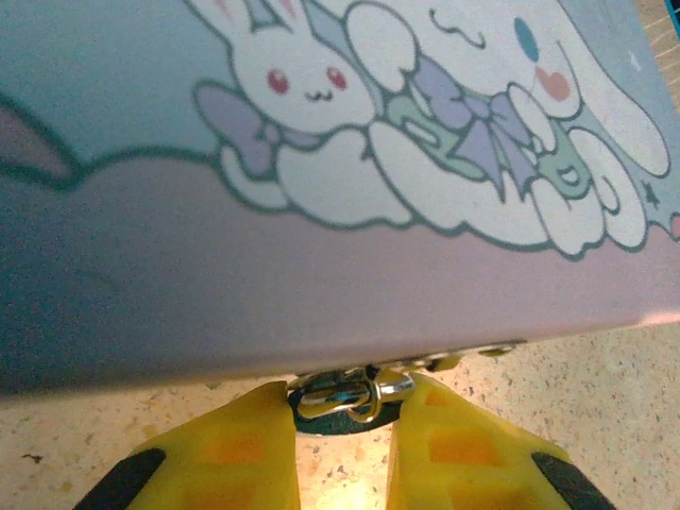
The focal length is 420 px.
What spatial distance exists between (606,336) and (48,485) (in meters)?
0.246

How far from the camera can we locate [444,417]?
0.073m

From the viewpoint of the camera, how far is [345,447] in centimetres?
12.3

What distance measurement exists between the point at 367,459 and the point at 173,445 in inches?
3.07

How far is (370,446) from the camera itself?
0.417 ft

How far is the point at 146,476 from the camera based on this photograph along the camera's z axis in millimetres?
56

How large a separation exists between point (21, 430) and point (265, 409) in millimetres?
53

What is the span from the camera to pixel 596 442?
195 millimetres

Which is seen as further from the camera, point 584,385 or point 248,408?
point 584,385

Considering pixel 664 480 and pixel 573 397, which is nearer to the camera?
pixel 573 397

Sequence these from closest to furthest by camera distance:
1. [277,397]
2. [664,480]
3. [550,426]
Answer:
[277,397] → [550,426] → [664,480]

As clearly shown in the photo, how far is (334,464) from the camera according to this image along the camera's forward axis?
0.120 meters

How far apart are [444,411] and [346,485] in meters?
0.063

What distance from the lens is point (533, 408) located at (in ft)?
0.574

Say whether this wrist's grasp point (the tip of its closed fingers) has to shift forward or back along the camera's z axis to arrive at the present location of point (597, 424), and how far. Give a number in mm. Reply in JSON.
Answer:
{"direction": "forward", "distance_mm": 105}

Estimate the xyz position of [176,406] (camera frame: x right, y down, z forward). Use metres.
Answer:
(-0.040, 0.037, 0.101)

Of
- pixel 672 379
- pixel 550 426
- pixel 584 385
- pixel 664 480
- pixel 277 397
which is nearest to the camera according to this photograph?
pixel 277 397

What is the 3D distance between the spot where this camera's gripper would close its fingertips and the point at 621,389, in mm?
197

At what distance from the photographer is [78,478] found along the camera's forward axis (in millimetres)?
88

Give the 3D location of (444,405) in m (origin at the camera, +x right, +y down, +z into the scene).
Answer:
(0.020, 0.028, 0.078)

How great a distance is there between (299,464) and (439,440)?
0.024 meters

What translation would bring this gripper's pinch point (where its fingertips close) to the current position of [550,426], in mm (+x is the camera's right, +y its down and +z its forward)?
(91, 41, 86)

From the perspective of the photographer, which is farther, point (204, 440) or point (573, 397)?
point (573, 397)

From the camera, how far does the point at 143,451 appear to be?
0.063m

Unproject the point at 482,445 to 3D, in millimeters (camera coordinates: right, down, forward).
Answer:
(22, 30, 64)

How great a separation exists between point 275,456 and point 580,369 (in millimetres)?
190

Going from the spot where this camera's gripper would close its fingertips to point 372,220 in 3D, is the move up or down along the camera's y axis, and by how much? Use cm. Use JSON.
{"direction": "up", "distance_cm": 3.8}
